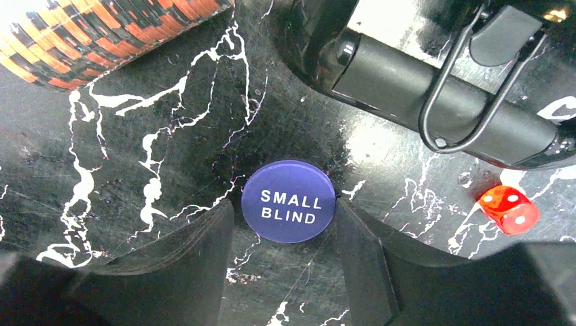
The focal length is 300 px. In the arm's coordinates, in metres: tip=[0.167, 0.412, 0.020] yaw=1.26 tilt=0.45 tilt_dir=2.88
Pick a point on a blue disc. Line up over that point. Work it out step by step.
Blue disc: pixel (289, 195)
Spot straight below the gripper: (273, 200)
Offset right in the image ≈ 0.008 m
Offset up in the image ≈ 0.005 m
Image right, in the arm's axes = (cos(yaw), sin(yaw)) = (cos(1.26), sin(1.26)) = (0.306, 0.952)
Image up, in the arm's axes = (-sin(yaw), cos(yaw)) = (-0.952, 0.306)
Move = offset right · image right + offset up · image up = 0.008 · (0.306, 0.952) + 0.005 · (-0.952, 0.306) = (-0.002, 0.009) m
Goal = tip + move = (0.167, 0.412) + (-0.002, 0.009) = (0.165, 0.421) m
Length of the move = √((-0.002)² + 0.009²) = 0.009 m
Lined up to begin with (within 0.02 m)? 0.009 < 0.02, so yes
